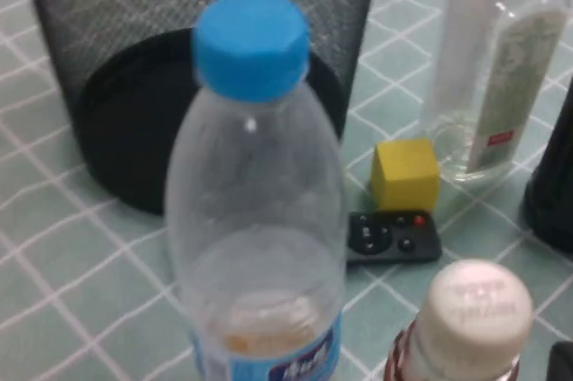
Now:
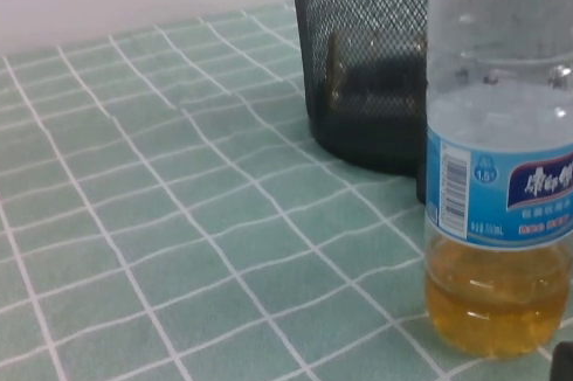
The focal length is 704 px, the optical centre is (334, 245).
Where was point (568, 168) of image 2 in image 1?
[320, 350]
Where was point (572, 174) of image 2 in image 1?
[325, 350]
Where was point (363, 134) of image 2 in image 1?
[127, 186]
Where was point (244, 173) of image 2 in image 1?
[2, 236]
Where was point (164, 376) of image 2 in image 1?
out of view
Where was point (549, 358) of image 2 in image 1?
out of view
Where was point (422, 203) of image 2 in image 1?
hidden
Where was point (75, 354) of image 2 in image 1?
out of view
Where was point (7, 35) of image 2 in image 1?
out of view
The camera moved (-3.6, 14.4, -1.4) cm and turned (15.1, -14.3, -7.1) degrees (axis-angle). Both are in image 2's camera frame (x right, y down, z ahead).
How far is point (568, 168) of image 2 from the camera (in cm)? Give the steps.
Same point in image 1: (320, 350)
Lens distortion: small
Corrected for the turn = (320, 350) rotated by (-15.1, 14.3, 7.1) degrees = (478, 567)
Disparity in y = 567 - 168 = 399 px
Pixels from centre = 567 - 245 = 322 px
Depth = (focal length × move down - pixels from centre × move ahead) / disparity = (704 × 14.4 - 322 × (-1.4)) / 399 = (10137.6 - (-450.8)) / 399 = 10588.4 / 399 = 26.5 cm
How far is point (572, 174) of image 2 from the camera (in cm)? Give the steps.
Same point in image 1: (325, 350)
Lens distortion: small
Corrected for the turn = (325, 350) rotated by (-15.1, 14.3, 7.1) degrees = (484, 568)
Disparity in y = 568 - 174 = 394 px
Pixels from centre = 568 - 245 = 323 px
Depth = (focal length × move down - pixels from centre × move ahead) / disparity = (704 × 14.4 - 323 × (-1.4)) / 394 = (10137.6 - (-452.2)) / 394 = 10589.8 / 394 = 26.9 cm
